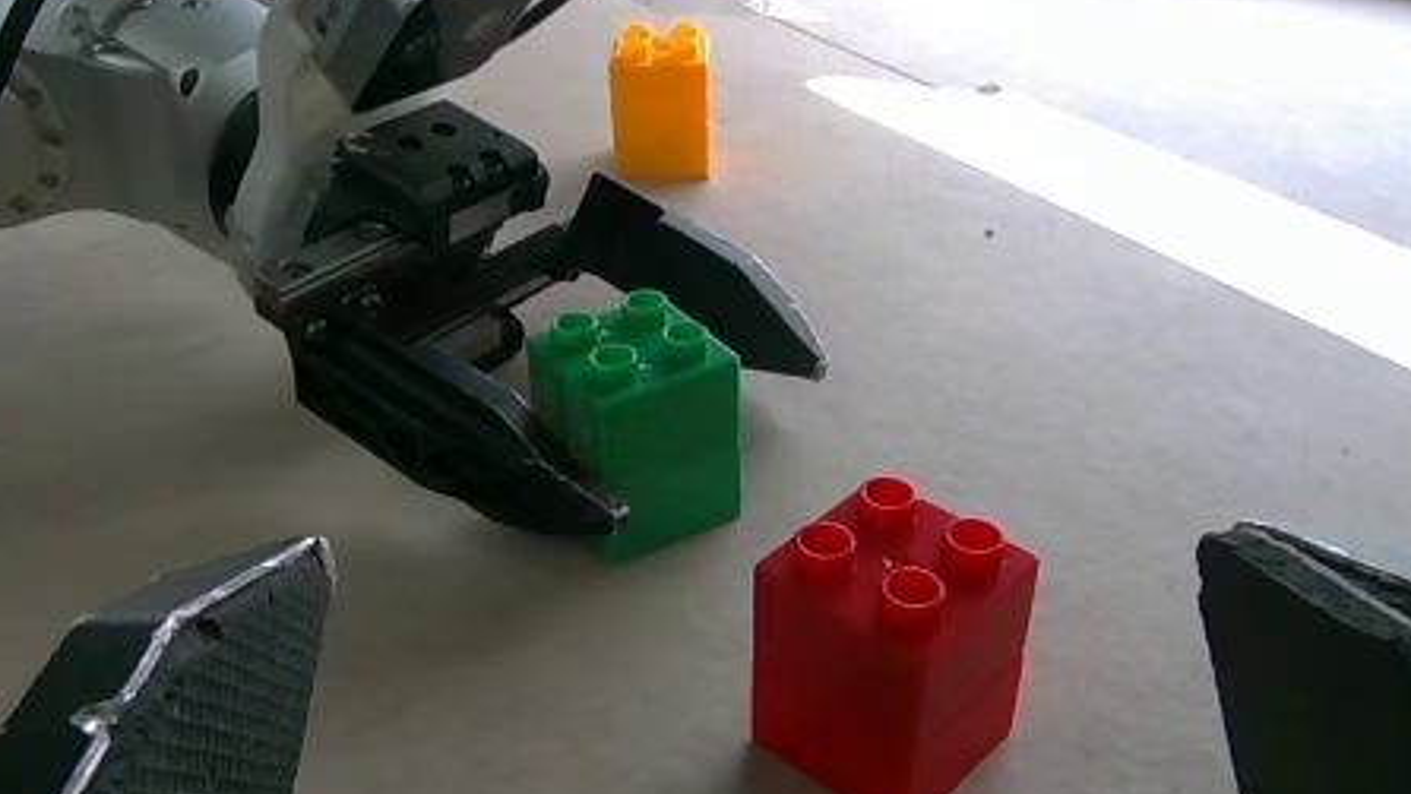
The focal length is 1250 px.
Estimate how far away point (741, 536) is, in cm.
25.5
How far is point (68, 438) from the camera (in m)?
0.294
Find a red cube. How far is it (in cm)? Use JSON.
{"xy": [896, 653], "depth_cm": 17.6}
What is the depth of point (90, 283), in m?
0.361
